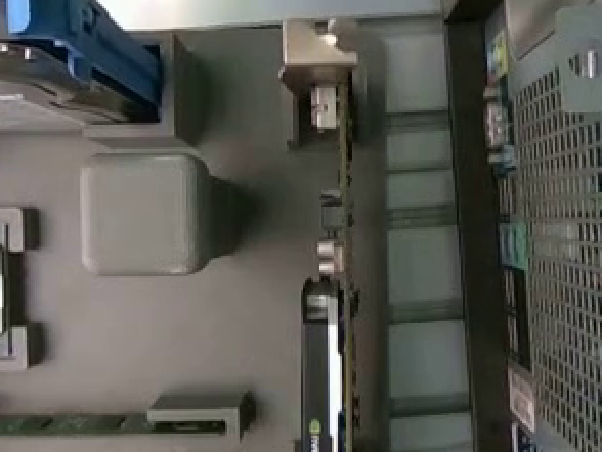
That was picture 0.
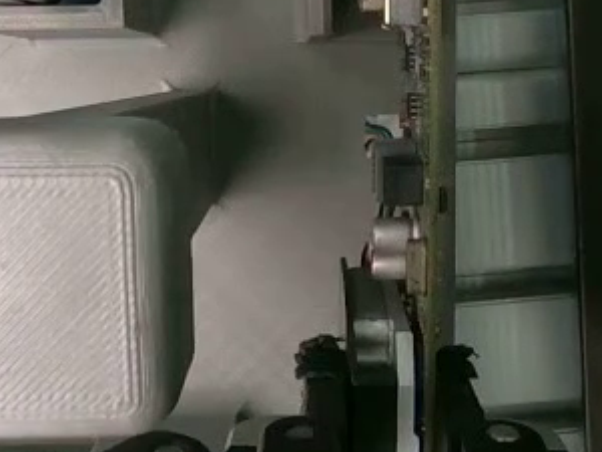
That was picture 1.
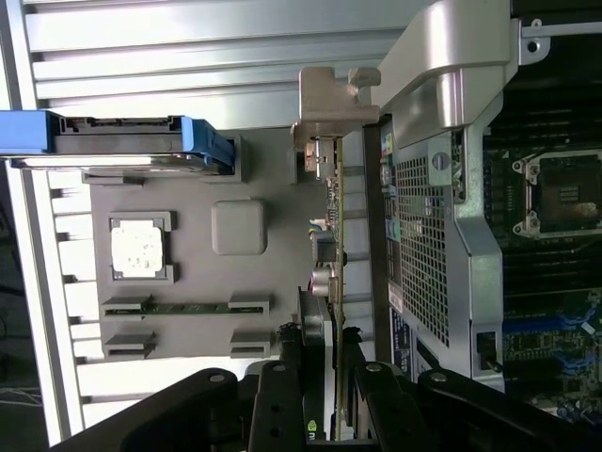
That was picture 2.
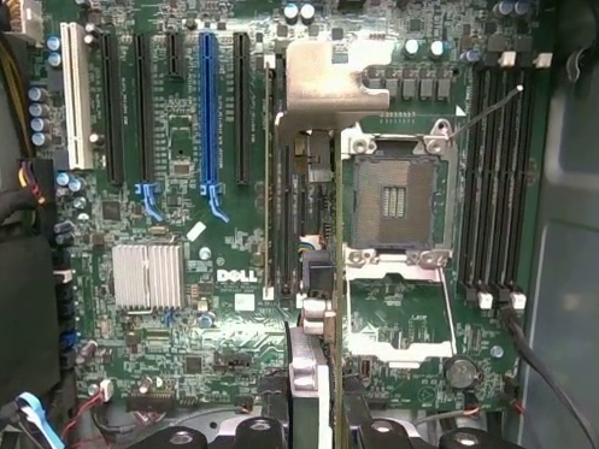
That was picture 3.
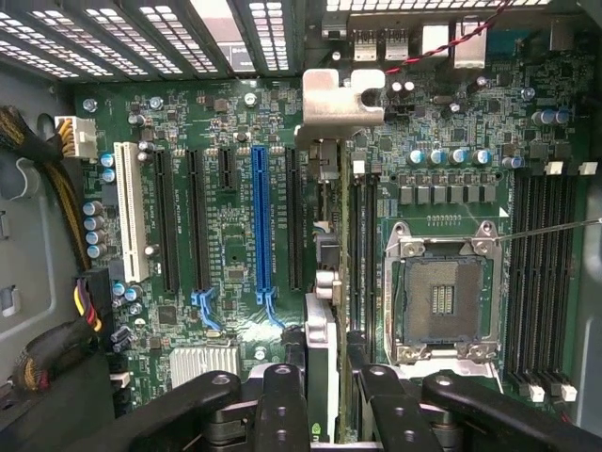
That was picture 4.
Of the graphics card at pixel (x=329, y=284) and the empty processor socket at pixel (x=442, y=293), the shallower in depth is the graphics card.
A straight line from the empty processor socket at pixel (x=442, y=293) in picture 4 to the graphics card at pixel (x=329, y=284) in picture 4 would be 129 mm long.
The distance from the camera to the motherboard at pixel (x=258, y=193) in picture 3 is 302 mm.
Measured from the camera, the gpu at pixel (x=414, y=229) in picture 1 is 149 mm away.
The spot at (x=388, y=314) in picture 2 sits 336 mm from the camera.
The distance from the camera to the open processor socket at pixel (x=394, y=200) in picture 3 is 302 mm.
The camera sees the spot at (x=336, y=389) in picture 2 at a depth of 127 mm.
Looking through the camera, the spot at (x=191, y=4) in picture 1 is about 203 mm away.
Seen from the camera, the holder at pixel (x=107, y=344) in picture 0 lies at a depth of 337 mm.
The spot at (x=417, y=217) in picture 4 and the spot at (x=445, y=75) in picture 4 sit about 85 mm from each other.
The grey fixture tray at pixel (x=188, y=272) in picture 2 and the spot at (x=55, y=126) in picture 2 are 184 mm apart.
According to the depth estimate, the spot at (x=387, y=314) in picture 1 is 148 mm from the camera.
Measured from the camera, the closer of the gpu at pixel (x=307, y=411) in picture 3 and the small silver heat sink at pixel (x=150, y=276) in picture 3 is the gpu.
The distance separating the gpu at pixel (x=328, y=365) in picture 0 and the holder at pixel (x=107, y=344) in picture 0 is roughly 120 mm.
